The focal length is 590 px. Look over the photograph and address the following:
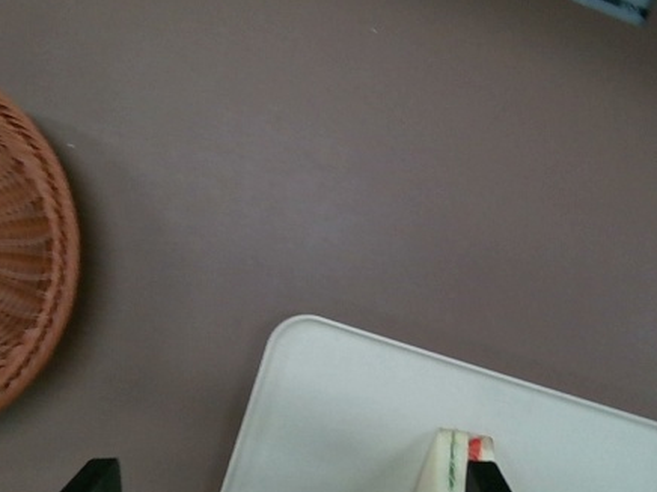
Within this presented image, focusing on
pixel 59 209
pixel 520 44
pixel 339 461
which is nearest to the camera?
pixel 59 209

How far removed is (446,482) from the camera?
44.6 centimetres

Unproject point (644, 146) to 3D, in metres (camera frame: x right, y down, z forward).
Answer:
(0.277, -0.087, 0.510)

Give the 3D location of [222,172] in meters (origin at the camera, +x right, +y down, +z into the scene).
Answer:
(-0.089, -0.061, 0.498)

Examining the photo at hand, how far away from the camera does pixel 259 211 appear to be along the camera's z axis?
1.629ft

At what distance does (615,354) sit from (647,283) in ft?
0.223

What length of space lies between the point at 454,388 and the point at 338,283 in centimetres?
13.3

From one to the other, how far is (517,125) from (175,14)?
30.6 centimetres

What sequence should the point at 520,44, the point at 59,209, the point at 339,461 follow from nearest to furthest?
the point at 59,209 < the point at 339,461 < the point at 520,44

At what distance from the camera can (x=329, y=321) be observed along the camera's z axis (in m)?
0.486

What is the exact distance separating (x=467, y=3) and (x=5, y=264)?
17.47 inches

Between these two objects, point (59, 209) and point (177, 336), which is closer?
point (59, 209)

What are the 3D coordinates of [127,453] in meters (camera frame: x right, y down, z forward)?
(-0.167, 0.173, 0.479)

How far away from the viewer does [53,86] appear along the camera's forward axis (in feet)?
1.636

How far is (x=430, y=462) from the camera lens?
471 millimetres

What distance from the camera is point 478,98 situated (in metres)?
0.509

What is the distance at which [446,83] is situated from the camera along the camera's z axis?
50.9 centimetres

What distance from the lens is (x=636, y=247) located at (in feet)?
1.650

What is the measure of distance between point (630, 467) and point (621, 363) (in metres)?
0.090

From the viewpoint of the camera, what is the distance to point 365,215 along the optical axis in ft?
1.637

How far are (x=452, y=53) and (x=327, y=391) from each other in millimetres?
309

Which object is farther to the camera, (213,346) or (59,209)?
(213,346)

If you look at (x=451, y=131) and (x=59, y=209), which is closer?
(x=59, y=209)
